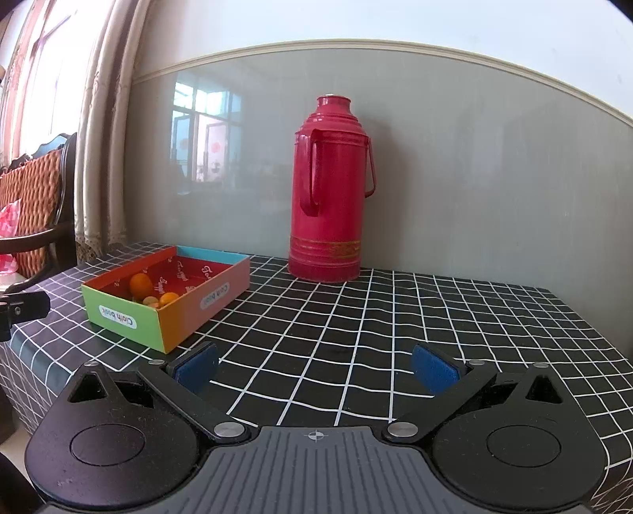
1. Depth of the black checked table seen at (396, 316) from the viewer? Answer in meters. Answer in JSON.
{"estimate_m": 0.434}
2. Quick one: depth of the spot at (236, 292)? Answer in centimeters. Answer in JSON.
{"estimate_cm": 45.8}
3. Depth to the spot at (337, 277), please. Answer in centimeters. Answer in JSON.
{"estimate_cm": 55.8}
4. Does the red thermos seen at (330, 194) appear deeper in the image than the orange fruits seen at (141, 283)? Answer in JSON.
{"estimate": true}
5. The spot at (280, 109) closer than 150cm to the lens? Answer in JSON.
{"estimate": true}
